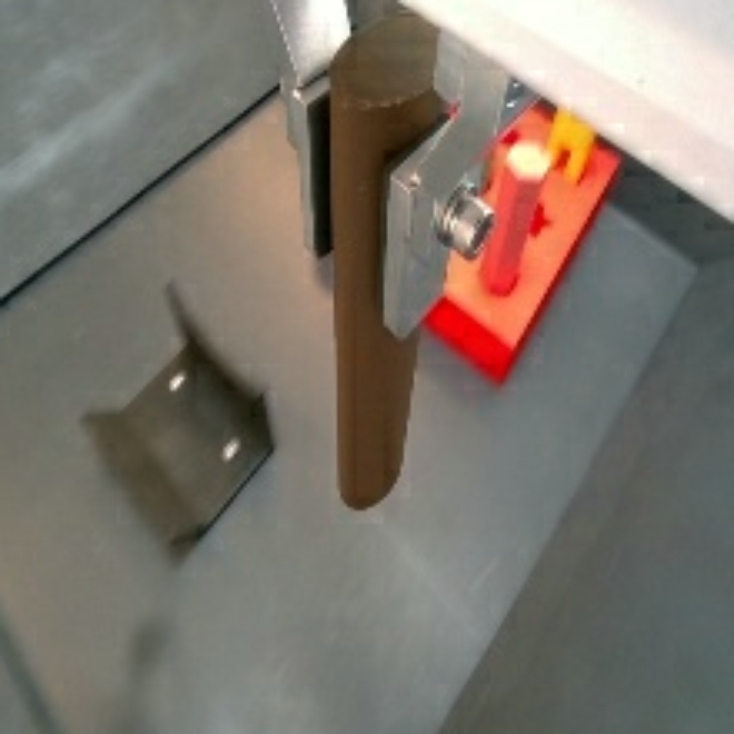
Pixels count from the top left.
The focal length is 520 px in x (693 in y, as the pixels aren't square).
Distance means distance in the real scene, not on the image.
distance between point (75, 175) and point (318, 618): 427 millimeters
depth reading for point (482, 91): 98 millimeters
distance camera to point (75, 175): 537 millimeters
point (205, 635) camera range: 390 millimeters
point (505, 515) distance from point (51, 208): 502 millimeters
